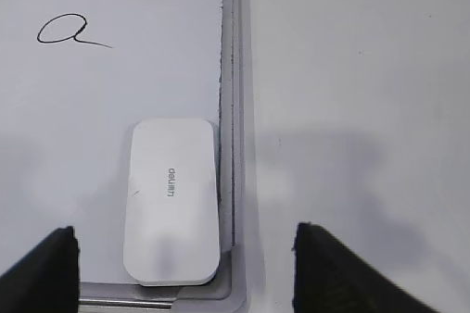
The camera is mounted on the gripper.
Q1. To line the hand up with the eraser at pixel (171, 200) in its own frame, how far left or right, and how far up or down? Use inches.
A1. 0.2 left / 3.6 down

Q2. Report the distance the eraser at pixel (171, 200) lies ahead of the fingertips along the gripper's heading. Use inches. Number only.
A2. 7.4

